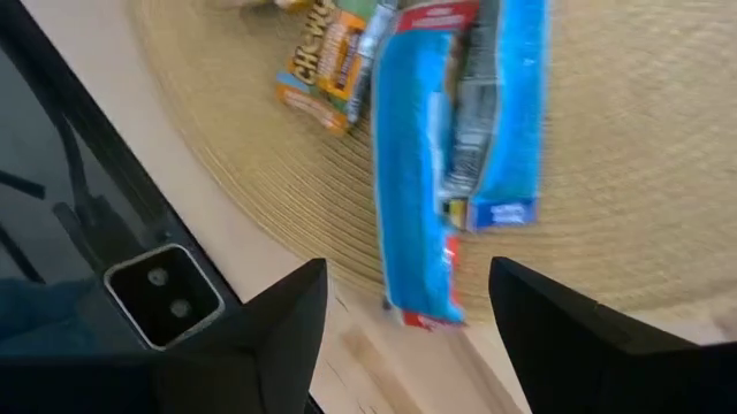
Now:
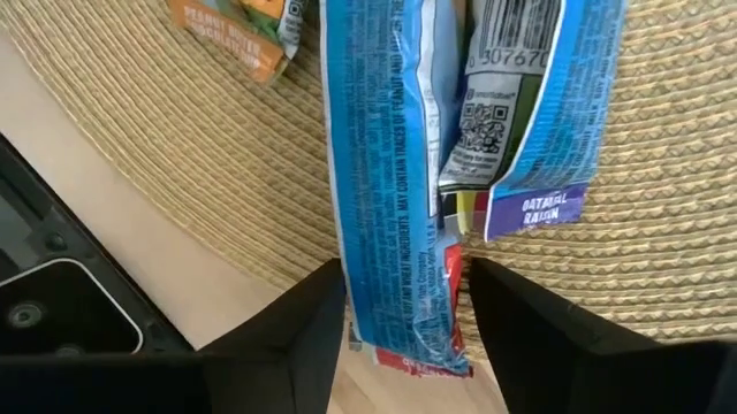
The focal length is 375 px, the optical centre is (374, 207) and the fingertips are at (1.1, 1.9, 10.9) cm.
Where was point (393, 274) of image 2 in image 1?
[413, 254]
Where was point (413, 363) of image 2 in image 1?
[426, 319]
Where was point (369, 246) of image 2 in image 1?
[398, 235]
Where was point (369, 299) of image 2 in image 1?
[397, 273]
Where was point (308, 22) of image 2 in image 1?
[365, 102]
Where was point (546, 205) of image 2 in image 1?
[507, 208]
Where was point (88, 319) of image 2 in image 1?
[189, 285]
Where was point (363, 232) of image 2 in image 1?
[395, 226]
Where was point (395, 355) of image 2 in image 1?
[414, 314]
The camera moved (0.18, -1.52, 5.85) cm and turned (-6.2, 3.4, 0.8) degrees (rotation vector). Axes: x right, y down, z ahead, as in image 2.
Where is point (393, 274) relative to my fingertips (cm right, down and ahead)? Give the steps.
Same point in image 1: (413, 254)
Lens distortion: small
Corrected for the turn = (413, 254) rotated by (6.2, -3.4, -0.8) degrees = (391, 213)
Parallax in y = 213 - 274 = -61 px
Pixels from centre = 213 - 207 = 6 px
Depth = (focal length * move down - pixels from centre * move ahead) / parallax = (375 * (-1.52) - 6 * 5.85) / (-61) = (-570 - 35.1) / (-61) = -605.1 / (-61) = 9.9 cm
Right of the camera = (x - centre x) * depth / focal length = (393 - 374) * 9.9 / 375 = 0.5 cm
Down from the camera = (y - centre y) * depth / focal length = (274 - 207) * 9.9 / 375 = 1.8 cm
From the fingertips = (right, down, depth) - fingertips = (0.5, 1.8, 9.9) - (1.1, 1.9, 10.9) = (-0.6, -0.1, -1.0) cm
Between the fingers? yes
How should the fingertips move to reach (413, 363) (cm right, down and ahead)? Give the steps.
Same point in image 1: (426, 319)
Lens distortion: small
Corrected for the turn = (426, 319) rotated by (6.2, -3.4, -0.8) degrees = (404, 275)
Parallax in y = 275 - 363 = -88 px
Pixels from centre = 275 - 207 = 68 px
Depth = (focal length * move down - pixels from centre * move ahead) / parallax = (375 * (-1.52) - 68 * 5.85) / (-88) = (-570 - 397.8) / (-88) = -967.8 / (-88) = 11.0 cm
Right of the camera = (x - centre x) * depth / focal length = (413 - 374) * 11.0 / 375 = 1.1 cm
Down from the camera = (y - centre y) * depth / focal length = (363 - 207) * 11.0 / 375 = 4.6 cm
From the fingertips = (right, down, depth) - fingertips = (1.1, 4.6, 11.0) - (1.1, 1.9, 10.9) = (0.0, 2.7, 0.1) cm
Between the fingers? no
